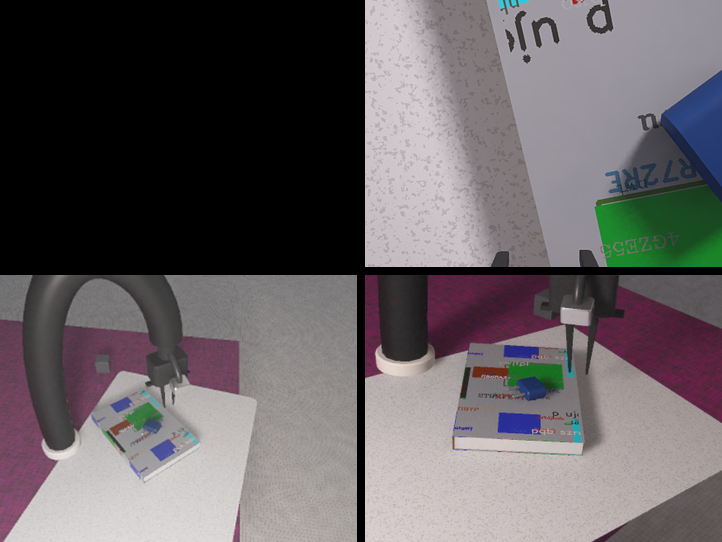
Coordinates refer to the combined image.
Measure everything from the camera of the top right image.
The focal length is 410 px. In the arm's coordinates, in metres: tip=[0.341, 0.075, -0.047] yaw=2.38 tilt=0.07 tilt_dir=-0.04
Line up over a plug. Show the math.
Plug: pixel (720, 134)
Going straight down, the gripper lands at: (547, 216)
Offset right in the picture: about 0.053 m
Offset up in the picture: about 0.034 m
Picture right, in the arm's axes = (cos(yaw), sin(yaw)) = (cos(2.38), sin(2.38)) = (-0.724, 0.690)
Picture up, in the arm's axes = (-sin(yaw), cos(yaw)) = (-0.690, -0.724)
Move = offset right * picture right + offset up * picture up = 0.053 * (-0.724, 0.690) + 0.034 * (-0.690, -0.724) = (-0.062, 0.012) m
Target = tip + move = (0.341, 0.075) + (-0.062, 0.012) = (0.279, 0.087) m
Length of the move = sqrt((-0.062)^2 + 0.012^2) = 0.063 m
Lined up before the move (within 0.02 m)? 0.063 >= 0.02, so no
